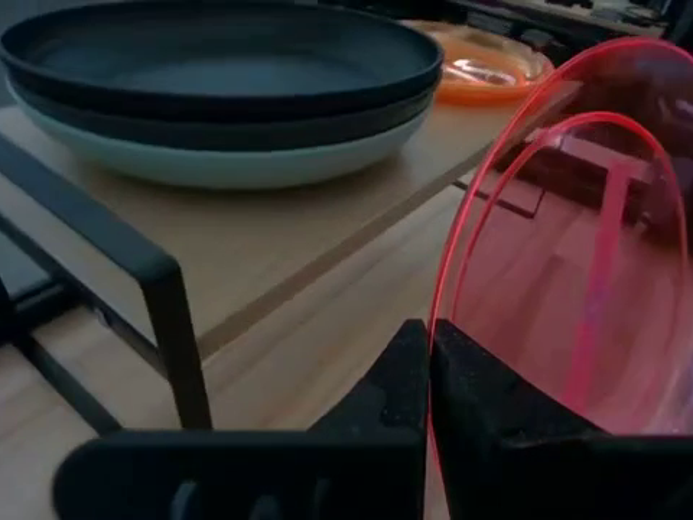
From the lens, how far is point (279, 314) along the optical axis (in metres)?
0.357

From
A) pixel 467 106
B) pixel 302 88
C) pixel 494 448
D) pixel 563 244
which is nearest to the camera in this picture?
pixel 494 448

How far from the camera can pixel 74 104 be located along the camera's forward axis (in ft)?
0.540

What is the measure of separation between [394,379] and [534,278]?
8.1 centimetres

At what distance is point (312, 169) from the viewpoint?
18.1cm

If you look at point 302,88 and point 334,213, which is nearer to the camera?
point 334,213

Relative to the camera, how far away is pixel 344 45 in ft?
0.956

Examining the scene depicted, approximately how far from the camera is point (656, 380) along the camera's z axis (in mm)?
161

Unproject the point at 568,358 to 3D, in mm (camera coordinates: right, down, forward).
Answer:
(72, 32, 144)

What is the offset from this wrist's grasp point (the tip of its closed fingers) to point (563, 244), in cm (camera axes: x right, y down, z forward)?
(4.7, -2.5, 3.1)

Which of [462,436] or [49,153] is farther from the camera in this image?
[49,153]

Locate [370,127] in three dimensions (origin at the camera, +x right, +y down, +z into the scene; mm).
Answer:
(9, -50, 179)

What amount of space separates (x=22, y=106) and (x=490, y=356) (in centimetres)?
19.4

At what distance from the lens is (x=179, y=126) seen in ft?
0.527

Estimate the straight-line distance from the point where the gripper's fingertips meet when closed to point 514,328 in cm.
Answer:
4.1

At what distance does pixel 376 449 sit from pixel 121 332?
141 millimetres

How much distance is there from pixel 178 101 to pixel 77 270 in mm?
66

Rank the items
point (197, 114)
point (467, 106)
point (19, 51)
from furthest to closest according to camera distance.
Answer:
point (467, 106)
point (19, 51)
point (197, 114)

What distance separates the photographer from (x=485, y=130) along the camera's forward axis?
0.280m

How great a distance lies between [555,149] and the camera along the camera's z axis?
0.436ft

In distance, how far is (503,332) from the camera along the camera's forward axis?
0.134 meters

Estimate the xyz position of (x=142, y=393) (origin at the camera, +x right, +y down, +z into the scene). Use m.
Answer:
(-0.125, 0.083, 0.299)

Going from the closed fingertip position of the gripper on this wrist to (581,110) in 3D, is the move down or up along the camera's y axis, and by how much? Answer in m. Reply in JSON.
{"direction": "up", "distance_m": 0.065}

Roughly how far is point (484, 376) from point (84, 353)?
0.315m

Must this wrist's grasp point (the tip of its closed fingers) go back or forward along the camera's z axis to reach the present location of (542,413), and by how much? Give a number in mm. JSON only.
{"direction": "back", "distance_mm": 47}

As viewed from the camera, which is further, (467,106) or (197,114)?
(467,106)

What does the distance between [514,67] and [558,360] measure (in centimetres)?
27.7
